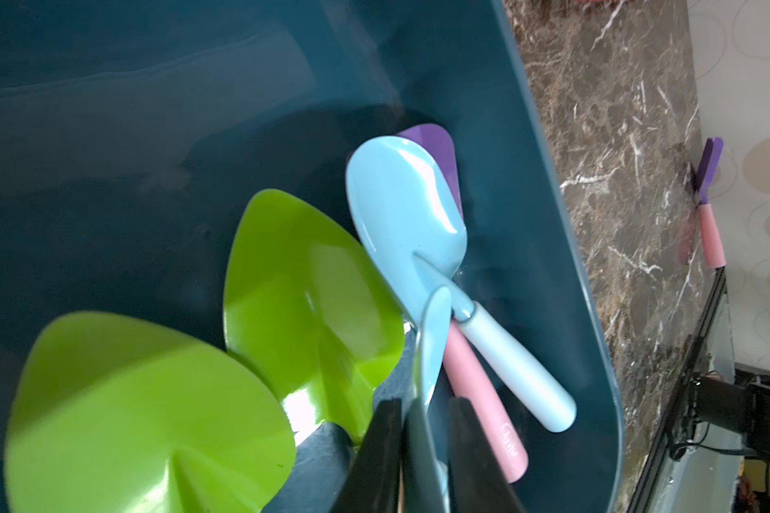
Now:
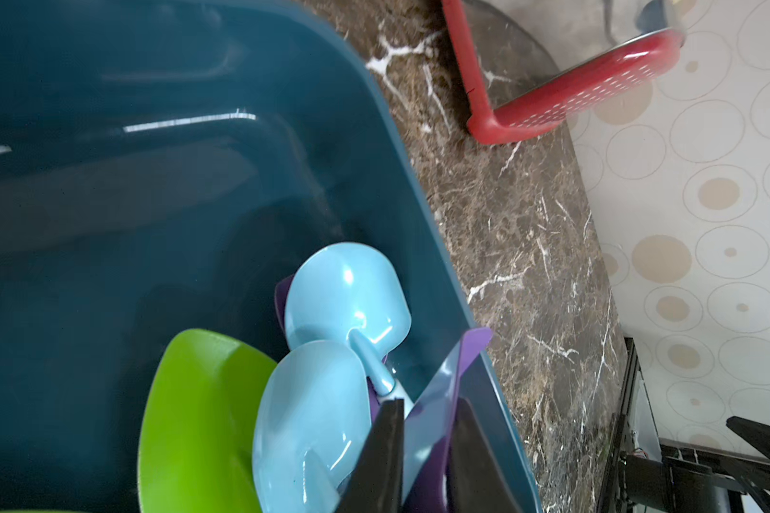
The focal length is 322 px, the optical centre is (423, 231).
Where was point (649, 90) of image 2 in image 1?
out of view
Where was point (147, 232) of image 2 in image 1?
[164, 88]
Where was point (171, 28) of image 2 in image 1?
out of view
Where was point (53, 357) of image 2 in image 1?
[84, 231]
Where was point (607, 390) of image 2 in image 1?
[687, 311]
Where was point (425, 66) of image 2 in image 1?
out of view
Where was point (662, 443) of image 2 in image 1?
[738, 368]
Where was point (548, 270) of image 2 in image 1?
[639, 174]
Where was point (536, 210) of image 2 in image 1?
[632, 98]
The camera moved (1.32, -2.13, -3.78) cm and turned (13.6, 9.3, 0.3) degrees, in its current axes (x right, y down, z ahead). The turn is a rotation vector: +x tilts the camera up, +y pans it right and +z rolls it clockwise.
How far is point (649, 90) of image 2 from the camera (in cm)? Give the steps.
Same point in image 1: out of view, so can't triangulate
Depth by eye ≈ 62.1 cm
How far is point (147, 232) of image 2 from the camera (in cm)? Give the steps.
Same point in image 1: (164, 88)
Lens distortion: small, but non-square pixels can throw off triangulation
Depth by eye ≈ 14.4 cm
